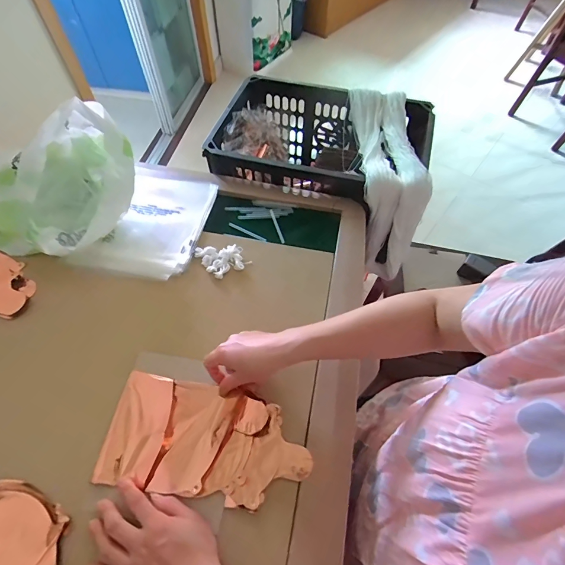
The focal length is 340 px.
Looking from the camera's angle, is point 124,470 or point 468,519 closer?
point 468,519

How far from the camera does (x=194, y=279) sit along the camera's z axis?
1.839ft

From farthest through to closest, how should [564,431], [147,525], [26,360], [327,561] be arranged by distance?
[26,360], [327,561], [147,525], [564,431]

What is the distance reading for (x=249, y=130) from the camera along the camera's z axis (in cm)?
81.5

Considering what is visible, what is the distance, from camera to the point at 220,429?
1.402ft

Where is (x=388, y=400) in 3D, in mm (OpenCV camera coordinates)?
(173, 192, 550)

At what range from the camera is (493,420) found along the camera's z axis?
287mm

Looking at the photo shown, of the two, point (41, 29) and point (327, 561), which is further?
point (41, 29)

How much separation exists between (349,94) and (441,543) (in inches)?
31.90

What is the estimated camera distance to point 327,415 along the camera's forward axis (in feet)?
1.560

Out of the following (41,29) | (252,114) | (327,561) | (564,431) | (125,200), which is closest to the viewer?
(564,431)

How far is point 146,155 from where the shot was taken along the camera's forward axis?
2143 millimetres

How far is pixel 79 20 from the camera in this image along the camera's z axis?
2014mm

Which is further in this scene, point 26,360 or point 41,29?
point 41,29

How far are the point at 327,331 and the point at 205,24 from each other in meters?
2.636

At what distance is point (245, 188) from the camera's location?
689mm

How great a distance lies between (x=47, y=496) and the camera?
394mm

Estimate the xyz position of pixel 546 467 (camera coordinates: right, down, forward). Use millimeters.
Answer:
(185, 130, 237)

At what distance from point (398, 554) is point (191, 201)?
0.600m

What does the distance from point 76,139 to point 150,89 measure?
152.9 centimetres

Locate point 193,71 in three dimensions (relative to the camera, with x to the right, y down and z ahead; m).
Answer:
(-0.595, -1.405, 2.256)

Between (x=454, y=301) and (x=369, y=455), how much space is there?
0.268 metres

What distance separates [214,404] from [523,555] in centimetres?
34.2
